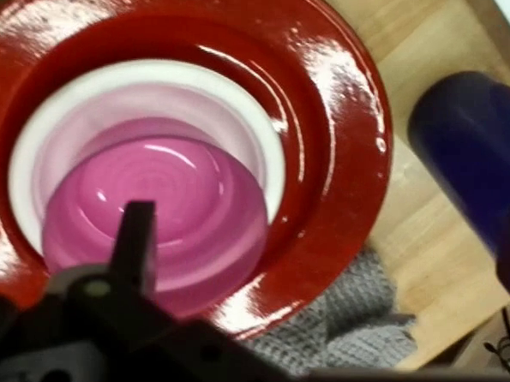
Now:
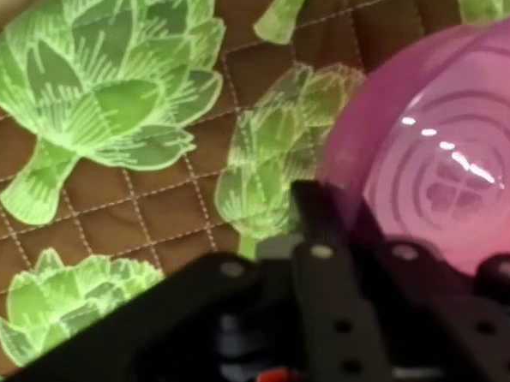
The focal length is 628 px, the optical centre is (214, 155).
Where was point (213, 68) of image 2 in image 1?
out of view
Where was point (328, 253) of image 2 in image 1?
on the gripper
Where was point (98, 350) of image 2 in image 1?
on the gripper
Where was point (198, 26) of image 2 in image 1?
out of view
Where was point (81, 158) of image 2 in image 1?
out of view
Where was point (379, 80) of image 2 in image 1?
out of view
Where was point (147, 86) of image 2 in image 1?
out of view
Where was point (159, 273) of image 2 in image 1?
out of view
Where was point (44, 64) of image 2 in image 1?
out of view
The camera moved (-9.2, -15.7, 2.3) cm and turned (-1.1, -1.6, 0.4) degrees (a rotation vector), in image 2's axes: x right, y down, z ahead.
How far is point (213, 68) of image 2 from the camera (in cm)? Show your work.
Same point in image 1: out of view, so can't triangulate
Estimated depth ≈ 19.7 cm
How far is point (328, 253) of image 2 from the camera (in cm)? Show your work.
Same point in image 1: it moves with the camera, so can't triangulate
Estimated depth ≈ 12.5 cm
